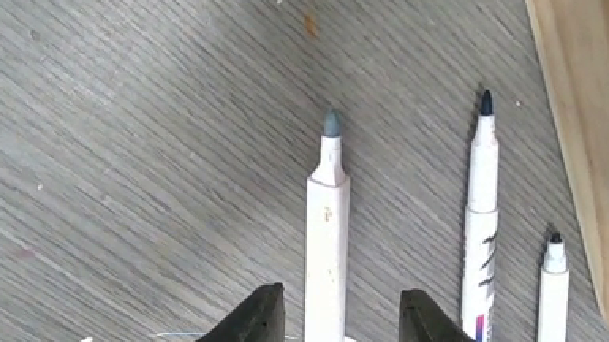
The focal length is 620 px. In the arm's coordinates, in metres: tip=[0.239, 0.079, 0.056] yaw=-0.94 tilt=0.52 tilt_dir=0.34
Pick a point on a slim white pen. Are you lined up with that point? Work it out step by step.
Slim white pen: at (328, 182)
Spot straight below the gripper: (320, 236)
Offset right in the picture ≈ 0.002 m
Offset up in the picture ≈ 0.017 m
Picture right, in the arm's axes = (cos(yaw), sin(yaw)) = (cos(-0.94), sin(-0.94)) = (0.590, -0.808)
Picture up, in the arm's axes = (-sin(yaw), cos(yaw)) = (0.808, 0.590)
Move = offset right · picture right + offset up · picture up = 0.002 · (0.590, -0.808) + 0.017 · (0.808, 0.590) = (0.015, 0.008) m
Target = tip + move = (0.239, 0.079) + (0.015, 0.008) = (0.254, 0.087) m
Length of the move = √(0.015² + 0.008²) = 0.017 m
Lined up (within 0.02 m)? 0.017 < 0.02, so yes
